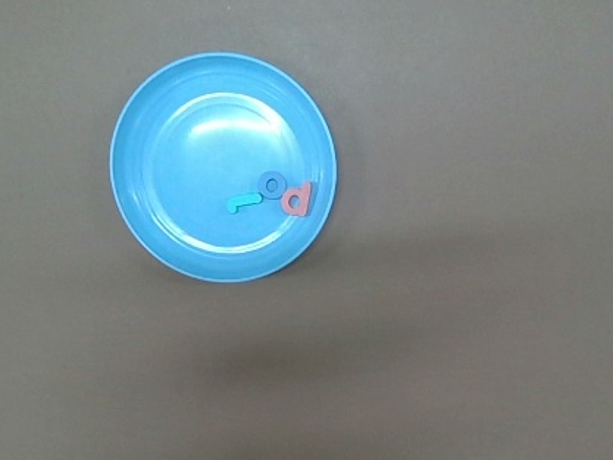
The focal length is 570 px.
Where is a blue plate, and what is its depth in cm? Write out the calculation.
Pixel: (224, 156)
Edge pixels: (223, 53), (223, 281)
Span in the image = 281 - 53 = 228 px
Actual span: about 19.7 cm
Depth = focal length * actual span / span in the image = 570 * 19.7 / 228 = 49.2 cm
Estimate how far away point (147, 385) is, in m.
0.57
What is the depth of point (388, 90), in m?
0.51
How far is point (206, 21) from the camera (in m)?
0.49
